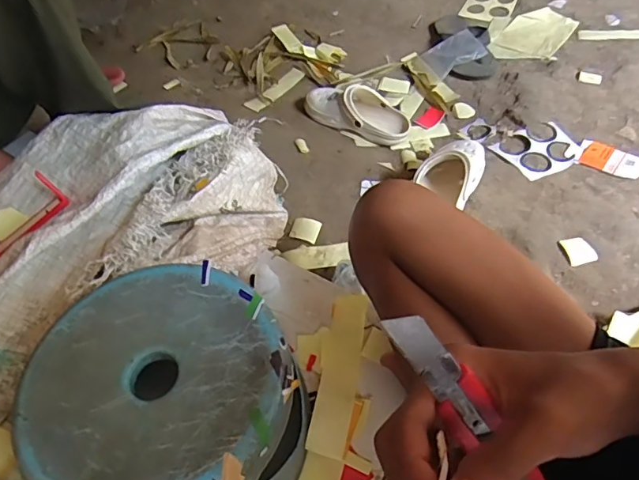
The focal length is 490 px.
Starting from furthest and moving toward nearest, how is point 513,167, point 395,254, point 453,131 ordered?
point 453,131, point 513,167, point 395,254

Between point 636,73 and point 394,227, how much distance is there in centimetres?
87.5

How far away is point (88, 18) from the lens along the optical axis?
57.68 inches

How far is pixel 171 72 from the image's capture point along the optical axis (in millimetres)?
1224

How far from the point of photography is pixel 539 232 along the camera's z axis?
31.75 inches

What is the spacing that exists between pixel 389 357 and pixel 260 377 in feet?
0.582

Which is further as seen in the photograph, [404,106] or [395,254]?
[404,106]

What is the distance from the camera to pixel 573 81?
1037 millimetres

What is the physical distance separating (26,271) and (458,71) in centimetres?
96.8

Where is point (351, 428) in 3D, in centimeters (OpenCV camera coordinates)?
(3.6, 20.8, 55.1)

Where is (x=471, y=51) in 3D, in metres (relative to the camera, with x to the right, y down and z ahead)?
(0.355, -0.440, 1.133)

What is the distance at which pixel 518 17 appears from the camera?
123.2 cm

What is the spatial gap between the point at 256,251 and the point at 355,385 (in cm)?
22.6

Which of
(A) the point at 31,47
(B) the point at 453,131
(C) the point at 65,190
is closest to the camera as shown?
(A) the point at 31,47

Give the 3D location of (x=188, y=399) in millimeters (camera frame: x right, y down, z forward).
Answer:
(-109, 133, 419)

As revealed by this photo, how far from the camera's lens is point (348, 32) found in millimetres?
1295

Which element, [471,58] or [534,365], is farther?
[471,58]

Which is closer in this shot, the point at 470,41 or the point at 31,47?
the point at 31,47

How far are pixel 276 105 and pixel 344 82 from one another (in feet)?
0.584

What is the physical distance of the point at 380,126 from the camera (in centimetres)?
101.7

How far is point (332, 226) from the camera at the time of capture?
861mm

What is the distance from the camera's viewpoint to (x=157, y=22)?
56.87 inches

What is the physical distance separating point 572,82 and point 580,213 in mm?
373
